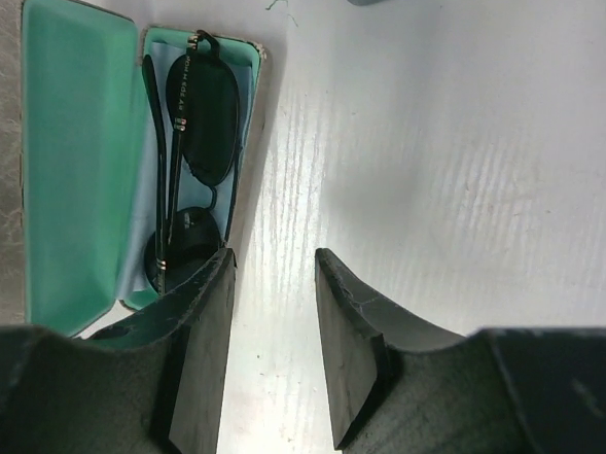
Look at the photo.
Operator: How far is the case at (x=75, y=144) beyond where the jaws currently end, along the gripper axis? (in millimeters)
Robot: Looking down the gripper's axis, the fingertips are behind the case at (x=75, y=144) by 50 mm.
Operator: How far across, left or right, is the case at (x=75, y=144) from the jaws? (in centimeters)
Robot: Laterally, the case at (x=75, y=144) lies away from the gripper tips by 8.6 cm to the left.
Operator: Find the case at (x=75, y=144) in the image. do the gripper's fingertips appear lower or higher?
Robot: The gripper's fingertips are lower in the image.
